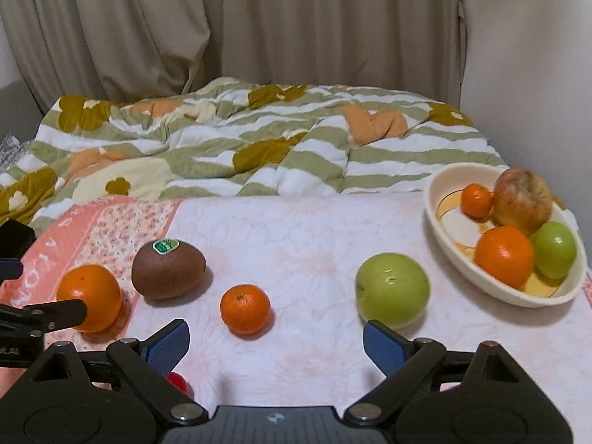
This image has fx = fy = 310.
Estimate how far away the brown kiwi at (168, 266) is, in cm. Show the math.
True size ≈ 4.7 cm
Edge pixels: (168, 239), (168, 298)
Apparent size = 298 - 239 = 59 px
Distance = focal length * true size / apparent size = 310 * 4.7 / 59 = 24.7 cm
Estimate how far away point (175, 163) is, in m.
0.72
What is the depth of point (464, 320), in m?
0.20
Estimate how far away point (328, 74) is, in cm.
119.5
